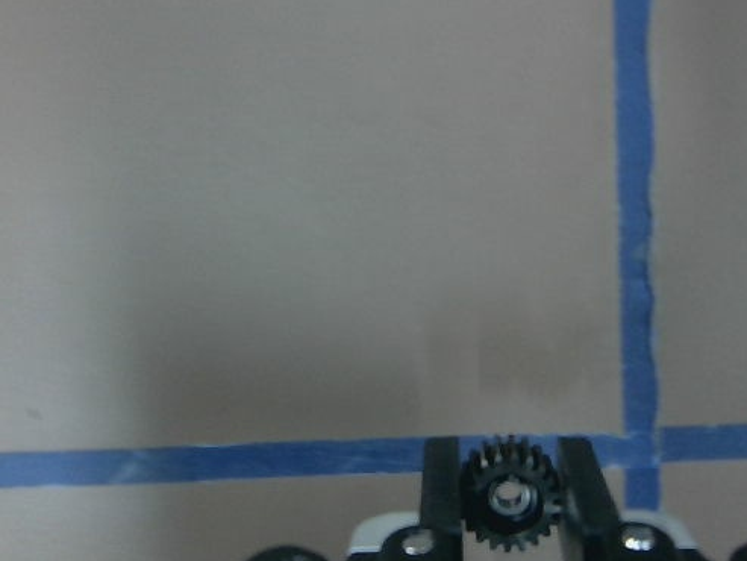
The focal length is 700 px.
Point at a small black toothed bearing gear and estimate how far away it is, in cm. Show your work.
Pixel: (511, 482)
Endpoints: (505, 440), (516, 546)
Apparent span = √((516 - 505)² + (546 - 440)²) = 107 px
True span ≈ 2.2 cm
Distance = focal length × true span / apparent span = 700 × 2.2 / 107 = 14.4 cm
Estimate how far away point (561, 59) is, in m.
0.181
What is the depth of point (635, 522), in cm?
11.7
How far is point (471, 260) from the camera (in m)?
0.186
